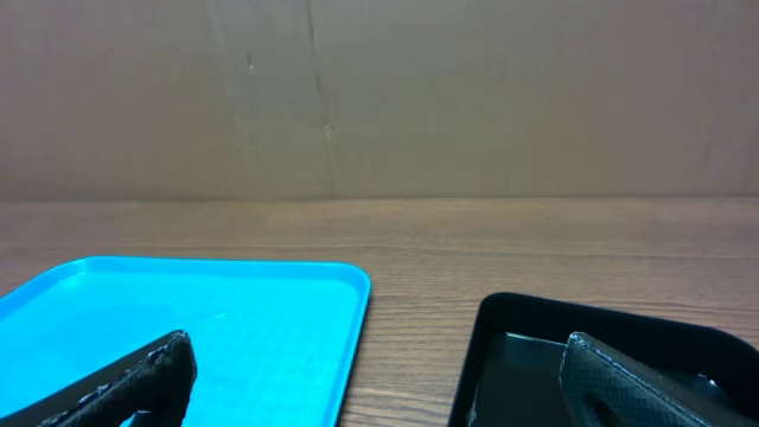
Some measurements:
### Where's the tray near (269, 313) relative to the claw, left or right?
Left, as far as I can tell.

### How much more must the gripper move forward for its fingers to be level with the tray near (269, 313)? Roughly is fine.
24 centimeters from the fingertips.

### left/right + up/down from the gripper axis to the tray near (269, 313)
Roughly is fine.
Move the gripper 11 centimeters to the left and 19 centimeters down.

